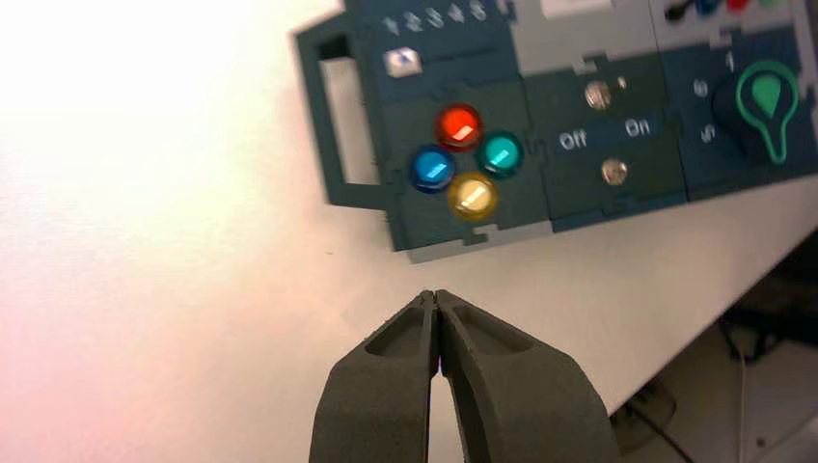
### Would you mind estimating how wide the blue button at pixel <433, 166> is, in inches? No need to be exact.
The span of the blue button at pixel <433, 166> from edge to edge is 1 inch.

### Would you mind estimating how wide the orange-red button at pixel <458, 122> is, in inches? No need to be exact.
The span of the orange-red button at pixel <458, 122> from edge to edge is 1 inch.

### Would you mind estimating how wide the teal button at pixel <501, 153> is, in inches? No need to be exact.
The span of the teal button at pixel <501, 153> from edge to edge is 1 inch.

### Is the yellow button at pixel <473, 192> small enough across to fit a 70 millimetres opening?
Yes.

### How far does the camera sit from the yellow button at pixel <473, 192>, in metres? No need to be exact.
The yellow button at pixel <473, 192> sits 0.28 metres from the camera.

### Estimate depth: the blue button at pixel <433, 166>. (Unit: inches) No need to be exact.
The range from the camera to the blue button at pixel <433, 166> is 11 inches.

